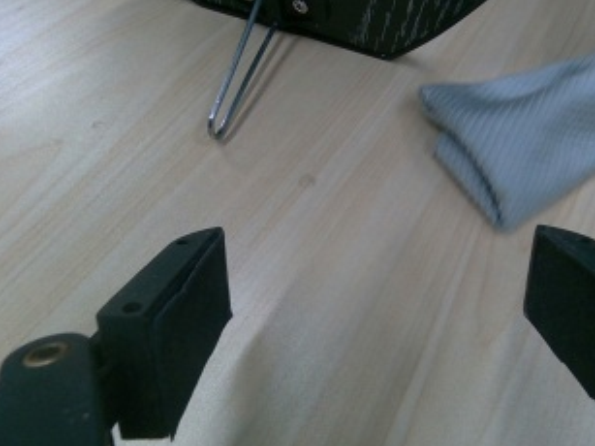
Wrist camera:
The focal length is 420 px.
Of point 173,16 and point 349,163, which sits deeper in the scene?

point 173,16

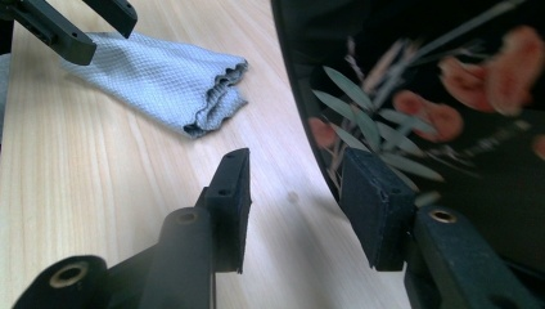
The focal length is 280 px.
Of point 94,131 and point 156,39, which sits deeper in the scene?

point 156,39

